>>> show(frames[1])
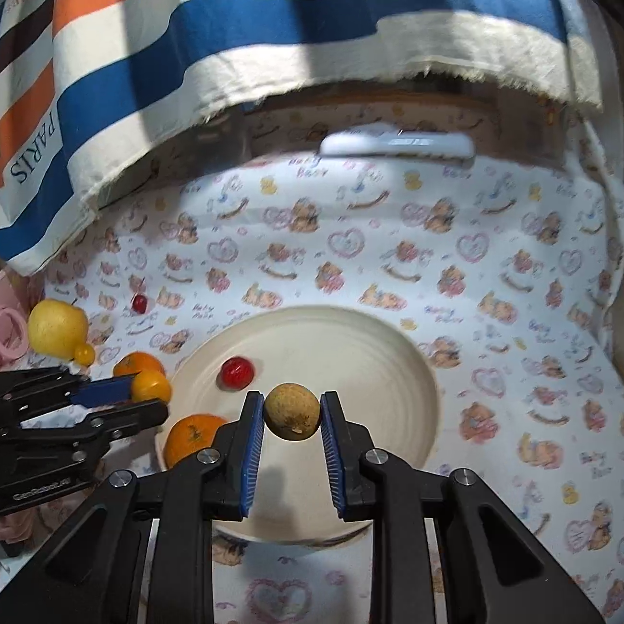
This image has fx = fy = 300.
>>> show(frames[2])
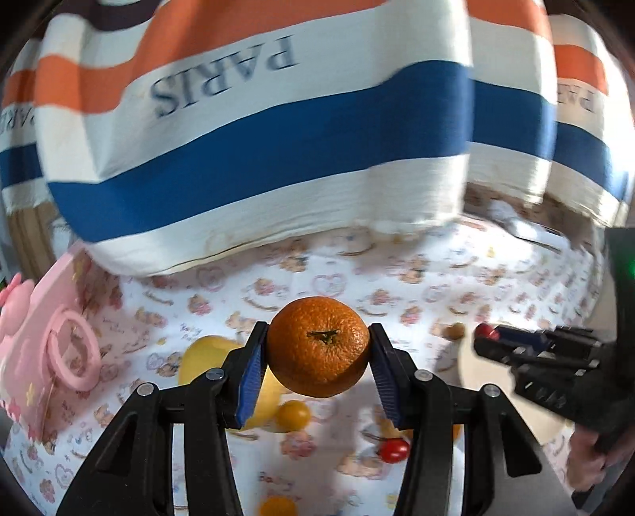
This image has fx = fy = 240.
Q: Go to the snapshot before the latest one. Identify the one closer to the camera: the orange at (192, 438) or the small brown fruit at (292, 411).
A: the small brown fruit
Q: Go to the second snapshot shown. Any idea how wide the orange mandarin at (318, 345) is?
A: 4.4 cm
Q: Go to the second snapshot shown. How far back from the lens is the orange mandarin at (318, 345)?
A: 9.5 cm
